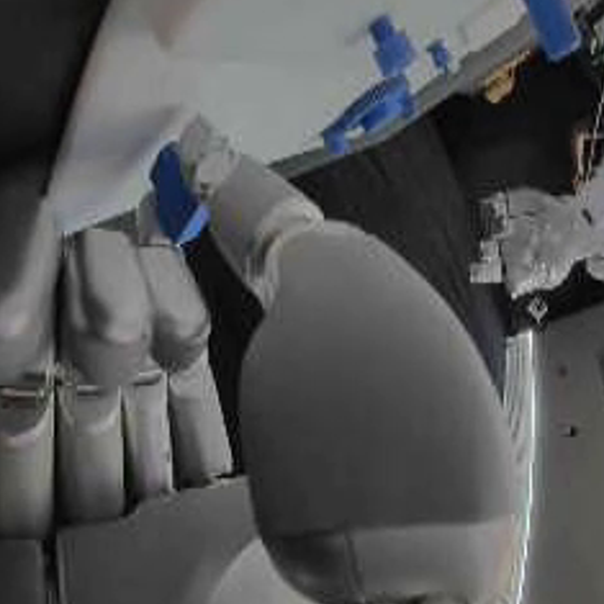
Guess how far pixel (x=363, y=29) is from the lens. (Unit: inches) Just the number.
4.1
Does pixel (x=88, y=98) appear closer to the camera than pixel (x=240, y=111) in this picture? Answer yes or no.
yes
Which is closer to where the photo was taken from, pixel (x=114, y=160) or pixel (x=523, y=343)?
pixel (x=114, y=160)
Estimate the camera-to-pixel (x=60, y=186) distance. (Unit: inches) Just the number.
3.9
